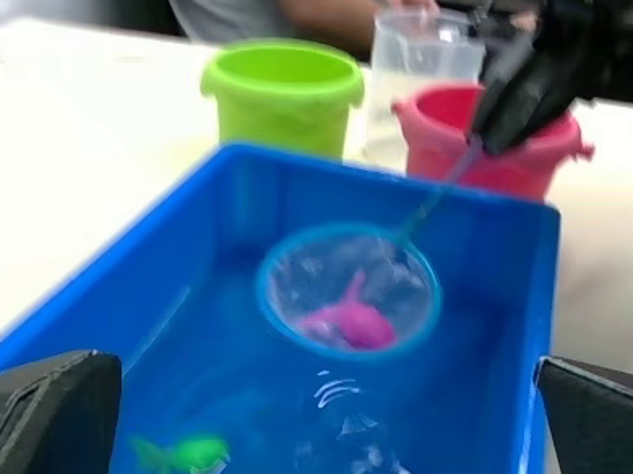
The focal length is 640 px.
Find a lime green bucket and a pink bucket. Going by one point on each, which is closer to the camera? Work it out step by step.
Lime green bucket: at (286, 93), depth ≈ 42.5 cm
Pink bucket: at (437, 153), depth ≈ 38.6 cm
Depths: 38.6 < 42.5
Closer to the camera: pink bucket
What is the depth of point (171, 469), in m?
0.266
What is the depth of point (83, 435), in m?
0.081
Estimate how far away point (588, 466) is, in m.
0.085
